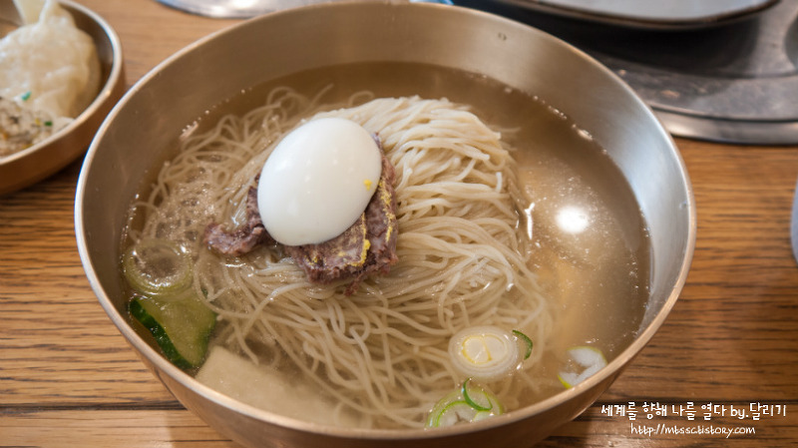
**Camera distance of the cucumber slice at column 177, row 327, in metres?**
0.263 m

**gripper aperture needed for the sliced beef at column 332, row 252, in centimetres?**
4.9 cm

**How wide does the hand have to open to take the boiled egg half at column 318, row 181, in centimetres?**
3.8 cm

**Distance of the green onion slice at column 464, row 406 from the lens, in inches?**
9.6 in

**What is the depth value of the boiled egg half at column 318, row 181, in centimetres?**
26.6 cm

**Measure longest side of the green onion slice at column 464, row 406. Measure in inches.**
0.9 in

